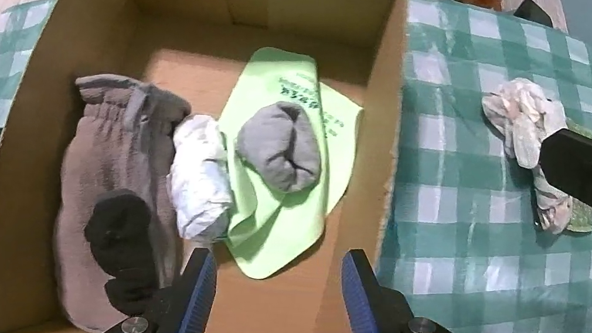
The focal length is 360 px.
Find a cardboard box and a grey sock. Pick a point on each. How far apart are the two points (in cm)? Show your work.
Cardboard box: at (176, 13), depth ≈ 30.0 cm
Grey sock: at (276, 140), depth ≈ 23.5 cm
Gap in the image plane ≈ 15.3 cm
Depth gap = 30.0 - 23.5 = 6.5 cm
Distance = √(gap in the image plane² + depth gap²) = √(15.3² + 6.5²) = 16.6 cm
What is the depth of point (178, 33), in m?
0.30
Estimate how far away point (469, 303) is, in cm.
25.4
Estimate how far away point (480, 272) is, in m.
0.26
